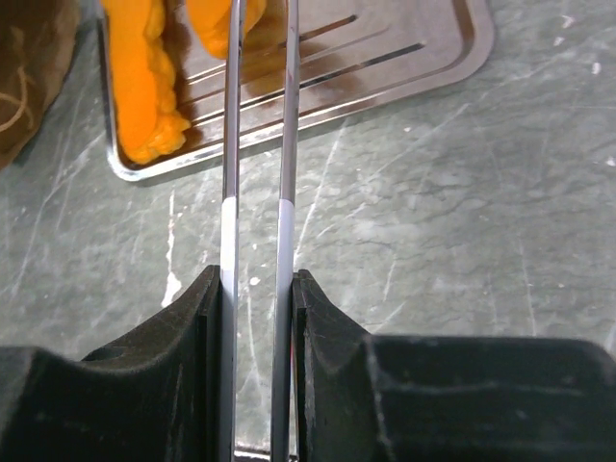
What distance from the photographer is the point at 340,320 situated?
0.323 feet

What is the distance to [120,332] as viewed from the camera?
1.241 feet

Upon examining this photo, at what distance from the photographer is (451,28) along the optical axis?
327 millimetres

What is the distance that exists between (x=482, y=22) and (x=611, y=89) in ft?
0.325

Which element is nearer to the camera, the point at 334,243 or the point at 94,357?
the point at 94,357

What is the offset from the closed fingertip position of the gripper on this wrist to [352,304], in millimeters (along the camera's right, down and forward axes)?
(50, 38, 175)

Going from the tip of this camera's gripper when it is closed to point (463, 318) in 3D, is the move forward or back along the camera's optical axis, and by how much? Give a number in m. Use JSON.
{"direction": "forward", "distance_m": 0.153}

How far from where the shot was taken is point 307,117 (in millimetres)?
346

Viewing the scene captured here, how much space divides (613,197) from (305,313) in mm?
276

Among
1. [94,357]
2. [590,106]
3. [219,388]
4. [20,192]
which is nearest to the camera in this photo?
[94,357]

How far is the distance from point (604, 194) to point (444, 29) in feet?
0.544

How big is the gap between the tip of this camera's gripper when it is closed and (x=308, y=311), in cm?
4.8

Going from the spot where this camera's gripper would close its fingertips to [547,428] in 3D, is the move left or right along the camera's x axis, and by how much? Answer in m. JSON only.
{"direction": "right", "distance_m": 0.034}

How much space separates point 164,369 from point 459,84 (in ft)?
1.055

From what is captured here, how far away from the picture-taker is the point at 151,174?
0.380 m

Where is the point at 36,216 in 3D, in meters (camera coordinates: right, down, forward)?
(-0.292, -0.016, 0.426)

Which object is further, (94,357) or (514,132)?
(514,132)

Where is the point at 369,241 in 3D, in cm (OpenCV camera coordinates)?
(4.6, 0.8, 32.6)

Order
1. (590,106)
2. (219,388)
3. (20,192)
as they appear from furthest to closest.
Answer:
(20,192) > (590,106) > (219,388)

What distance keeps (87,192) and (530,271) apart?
15.75 inches

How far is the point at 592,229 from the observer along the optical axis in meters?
0.287

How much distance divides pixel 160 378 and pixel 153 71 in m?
0.365

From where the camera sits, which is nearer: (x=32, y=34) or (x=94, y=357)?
(x=94, y=357)

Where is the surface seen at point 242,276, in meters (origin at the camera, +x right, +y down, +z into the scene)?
(-0.056, 0.039, 0.351)

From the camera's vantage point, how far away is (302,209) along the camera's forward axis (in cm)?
34.4

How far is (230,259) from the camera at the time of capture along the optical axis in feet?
0.430

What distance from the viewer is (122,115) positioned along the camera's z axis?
371mm
